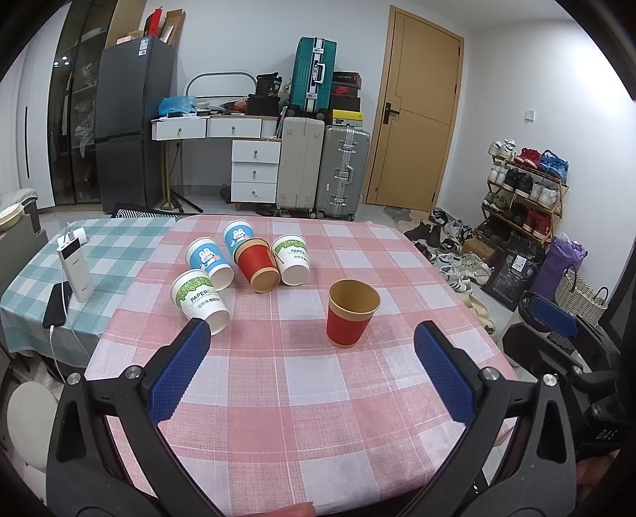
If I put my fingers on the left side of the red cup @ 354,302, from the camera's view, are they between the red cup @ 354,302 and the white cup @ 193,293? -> yes
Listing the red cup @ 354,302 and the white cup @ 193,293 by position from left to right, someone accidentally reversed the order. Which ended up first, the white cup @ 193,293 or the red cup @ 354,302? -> the red cup
